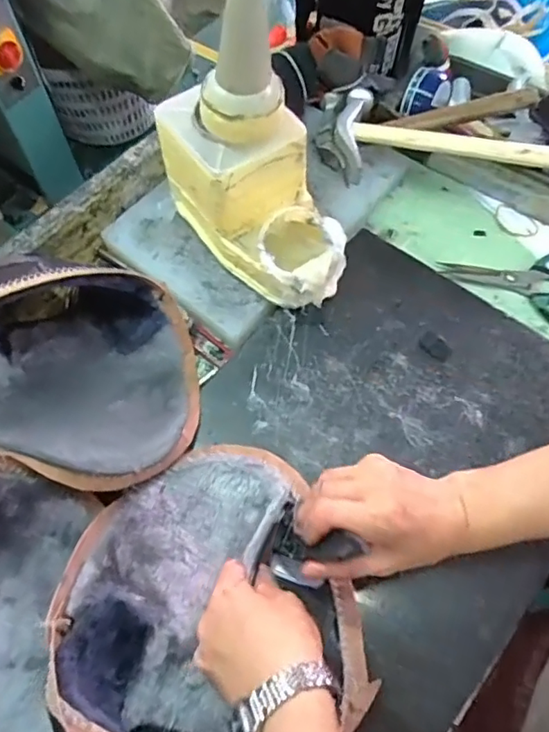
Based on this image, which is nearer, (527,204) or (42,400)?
(42,400)

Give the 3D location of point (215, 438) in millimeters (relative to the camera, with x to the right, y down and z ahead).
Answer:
(-54, 63, 483)

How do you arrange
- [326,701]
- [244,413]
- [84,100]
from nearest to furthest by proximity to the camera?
[326,701]
[244,413]
[84,100]

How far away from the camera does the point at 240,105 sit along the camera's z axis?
0.437 meters

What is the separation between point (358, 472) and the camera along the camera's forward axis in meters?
0.379

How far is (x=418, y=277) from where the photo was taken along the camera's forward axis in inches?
21.79

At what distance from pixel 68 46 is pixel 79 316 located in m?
1.046

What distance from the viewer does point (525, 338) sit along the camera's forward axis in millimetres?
523

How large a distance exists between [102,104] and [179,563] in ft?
4.788

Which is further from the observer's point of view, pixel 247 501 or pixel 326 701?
pixel 247 501

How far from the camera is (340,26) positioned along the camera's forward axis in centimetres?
59.1

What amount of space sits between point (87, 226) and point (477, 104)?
1.405 ft

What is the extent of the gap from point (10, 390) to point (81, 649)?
21.3 cm

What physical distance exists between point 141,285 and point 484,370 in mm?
326

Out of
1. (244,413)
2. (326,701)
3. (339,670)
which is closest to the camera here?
(326,701)

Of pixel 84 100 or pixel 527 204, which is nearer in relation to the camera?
pixel 527 204

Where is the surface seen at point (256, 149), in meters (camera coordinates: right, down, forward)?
(-0.017, -0.189, 0.468)

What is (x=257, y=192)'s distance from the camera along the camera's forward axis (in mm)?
502

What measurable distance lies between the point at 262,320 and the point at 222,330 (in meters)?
0.040

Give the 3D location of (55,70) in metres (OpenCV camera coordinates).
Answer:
(-0.578, -0.775, 1.354)

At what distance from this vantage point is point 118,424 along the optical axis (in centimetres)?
44.7

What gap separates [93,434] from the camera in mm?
429

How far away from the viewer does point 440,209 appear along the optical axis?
2.051ft
